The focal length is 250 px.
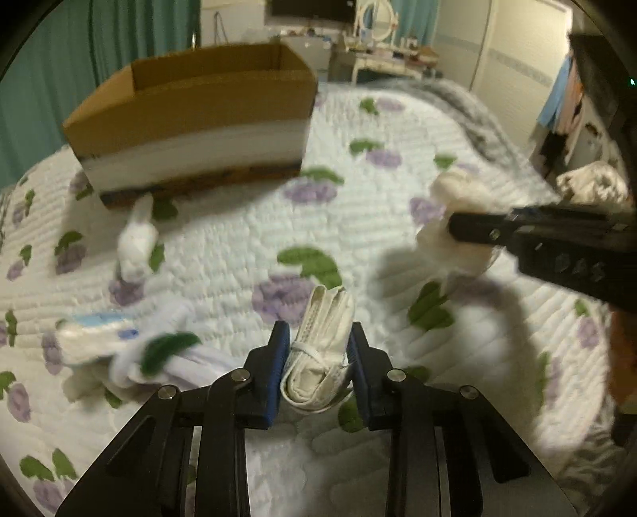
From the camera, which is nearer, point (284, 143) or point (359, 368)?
point (359, 368)

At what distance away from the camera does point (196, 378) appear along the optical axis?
0.097 m

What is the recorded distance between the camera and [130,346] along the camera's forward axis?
0.098 metres

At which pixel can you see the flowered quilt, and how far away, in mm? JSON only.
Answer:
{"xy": [358, 222], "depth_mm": 199}

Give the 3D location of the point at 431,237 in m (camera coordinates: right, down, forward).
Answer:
(0.071, -0.018, 0.138)

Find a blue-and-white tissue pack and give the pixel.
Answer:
(95,334)

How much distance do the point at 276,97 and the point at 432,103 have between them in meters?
0.313

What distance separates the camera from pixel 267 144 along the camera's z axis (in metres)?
0.184

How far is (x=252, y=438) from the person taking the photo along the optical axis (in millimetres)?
101

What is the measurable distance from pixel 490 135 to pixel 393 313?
344mm

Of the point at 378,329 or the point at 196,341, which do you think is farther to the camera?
the point at 378,329

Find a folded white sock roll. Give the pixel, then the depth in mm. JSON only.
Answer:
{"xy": [322, 318], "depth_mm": 100}

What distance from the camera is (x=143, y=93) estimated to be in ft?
0.337

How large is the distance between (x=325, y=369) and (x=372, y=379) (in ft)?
0.060

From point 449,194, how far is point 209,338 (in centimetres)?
17.0

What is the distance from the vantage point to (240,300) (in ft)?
0.496

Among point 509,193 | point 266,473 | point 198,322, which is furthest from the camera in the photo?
point 509,193

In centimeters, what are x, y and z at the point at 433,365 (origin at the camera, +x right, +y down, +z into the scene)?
(6.5, 5.5, 11.8)

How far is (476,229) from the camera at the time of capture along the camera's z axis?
0.370ft

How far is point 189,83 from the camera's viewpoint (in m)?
0.113
